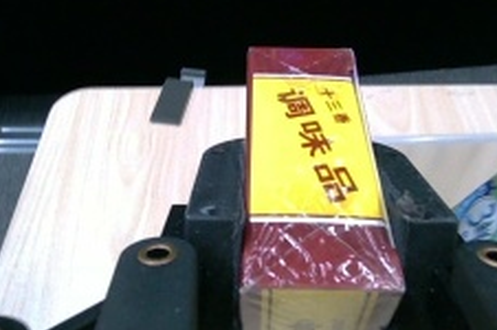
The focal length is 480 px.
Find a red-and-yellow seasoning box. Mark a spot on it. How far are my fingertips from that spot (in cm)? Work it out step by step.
Where the fingertips would meet: pixel (290, 170), depth ≈ 11.2 cm
Red-and-yellow seasoning box: pixel (322, 284), depth ≈ 6.9 cm
Forward = object depth - fingertip depth = 6.9 - 11.2 = -4.3 cm
Right of the fingertips ≈ 0.1 cm
Down from the fingertips ≈ 1.4 cm
Straight-line distance = sqrt(forward^2 + right^2 + down^2) = sqrt((-4.3)^2 + 0.1^2 + 1.4^2) = 4.5 cm
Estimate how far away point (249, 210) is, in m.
0.078
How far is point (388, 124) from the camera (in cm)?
33.8
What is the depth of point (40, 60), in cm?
92.9
